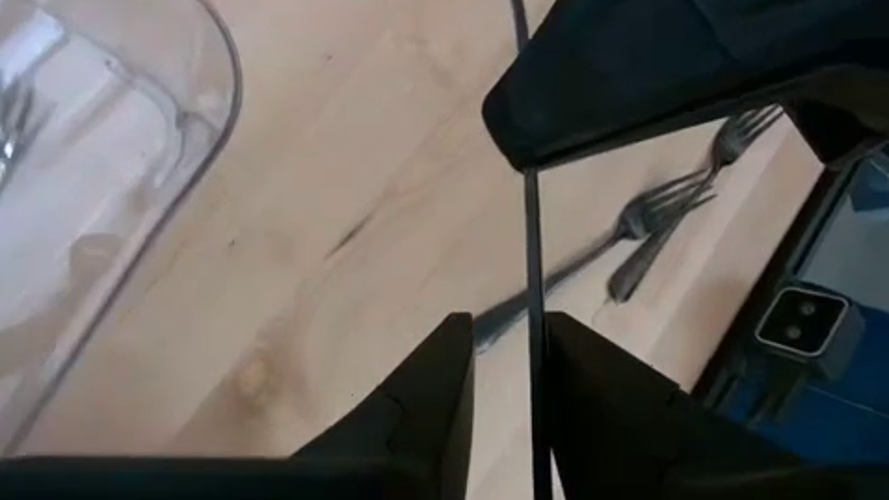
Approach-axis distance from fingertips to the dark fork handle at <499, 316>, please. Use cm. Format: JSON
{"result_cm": 18.5}
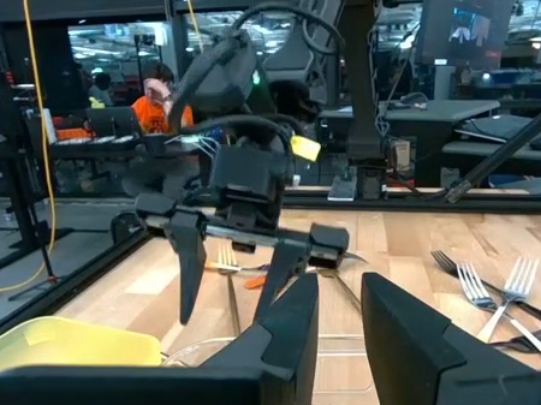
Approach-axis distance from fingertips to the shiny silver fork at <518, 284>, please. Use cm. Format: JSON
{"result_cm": 31.6}
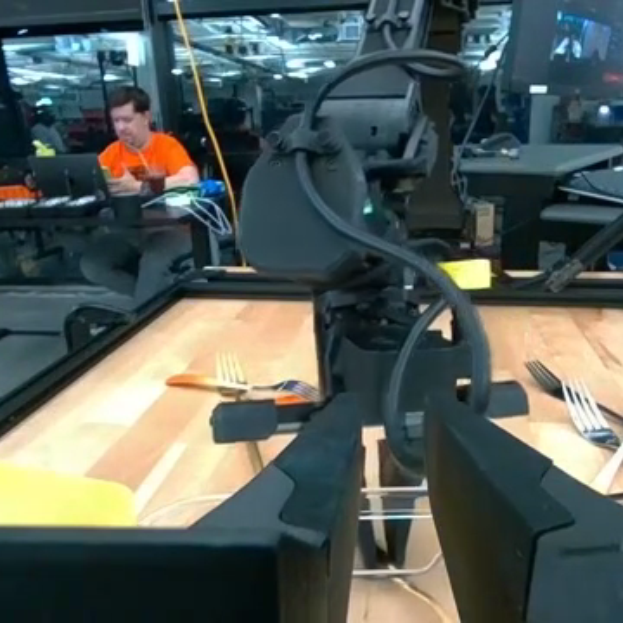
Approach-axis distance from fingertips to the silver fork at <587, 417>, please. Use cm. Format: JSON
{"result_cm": 30.5}
